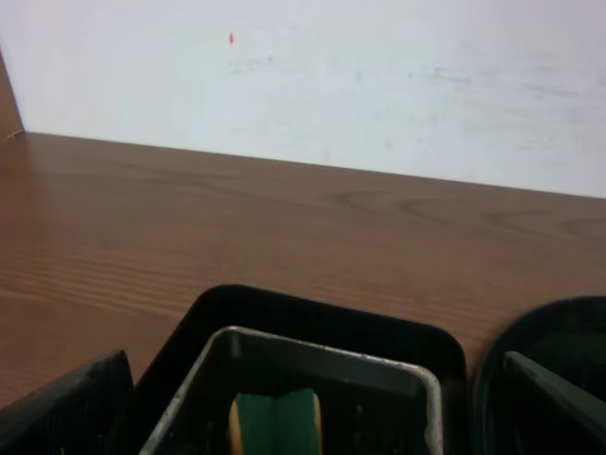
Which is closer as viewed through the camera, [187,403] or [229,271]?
[187,403]

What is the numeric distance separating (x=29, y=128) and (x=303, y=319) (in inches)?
24.35

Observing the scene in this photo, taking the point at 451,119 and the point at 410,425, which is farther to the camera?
the point at 451,119

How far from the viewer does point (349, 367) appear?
299 millimetres

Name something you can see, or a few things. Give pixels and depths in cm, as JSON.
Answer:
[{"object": "metal pan", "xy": [322, 344], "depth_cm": 31.3}]

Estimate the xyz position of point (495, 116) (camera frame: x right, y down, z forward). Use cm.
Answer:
(26.2, -15.0, 55.0)

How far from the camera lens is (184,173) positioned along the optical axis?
576 mm

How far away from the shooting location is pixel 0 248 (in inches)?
16.11

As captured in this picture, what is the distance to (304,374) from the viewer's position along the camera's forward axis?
293mm

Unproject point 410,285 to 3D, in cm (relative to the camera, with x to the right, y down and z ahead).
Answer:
(10.4, 5.5, 39.2)

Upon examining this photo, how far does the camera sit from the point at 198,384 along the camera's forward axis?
0.928ft

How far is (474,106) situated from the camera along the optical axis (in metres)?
0.548

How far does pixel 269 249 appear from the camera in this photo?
0.430 meters

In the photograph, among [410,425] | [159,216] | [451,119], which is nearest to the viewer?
[410,425]

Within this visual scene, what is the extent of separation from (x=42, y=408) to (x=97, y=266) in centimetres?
36.1

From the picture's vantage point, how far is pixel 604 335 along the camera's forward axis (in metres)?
0.337

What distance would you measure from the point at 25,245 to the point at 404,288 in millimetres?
376

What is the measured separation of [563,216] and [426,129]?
21.4cm
